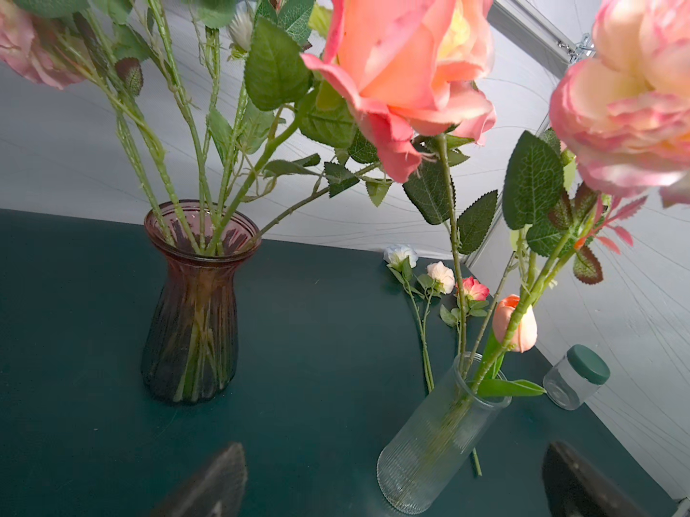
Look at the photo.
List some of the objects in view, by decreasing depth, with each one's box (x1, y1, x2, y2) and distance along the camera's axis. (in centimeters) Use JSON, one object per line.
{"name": "white artificial flower", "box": [427, 261, 455, 294], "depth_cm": 83.6}
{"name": "white artificial flower", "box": [383, 245, 418, 268], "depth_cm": 81.8}
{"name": "jar with green lid", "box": [543, 344, 610, 410], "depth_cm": 65.2}
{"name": "clear glass vase", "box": [377, 354, 511, 515], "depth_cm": 36.8}
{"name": "clear glass vase", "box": [141, 200, 261, 403], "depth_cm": 35.9}
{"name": "pink artificial rose", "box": [493, 295, 537, 353], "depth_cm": 25.5}
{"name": "pink artificial rose", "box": [302, 0, 493, 183], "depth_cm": 10.5}

